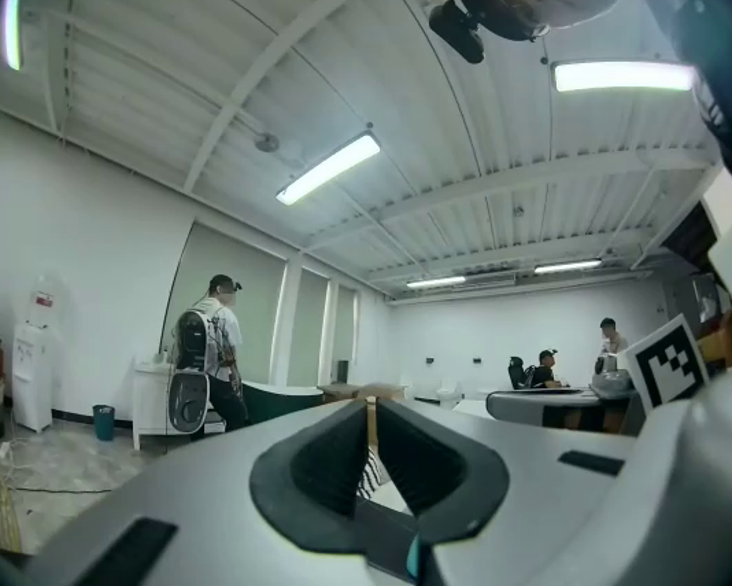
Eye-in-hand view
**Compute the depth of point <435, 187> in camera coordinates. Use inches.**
79.1 in

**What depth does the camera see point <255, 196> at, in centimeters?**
226.1 cm

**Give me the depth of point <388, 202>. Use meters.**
2.319 m

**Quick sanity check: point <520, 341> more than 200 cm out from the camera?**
yep

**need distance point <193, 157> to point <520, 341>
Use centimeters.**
567.2 cm

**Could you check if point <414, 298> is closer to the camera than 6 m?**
yep

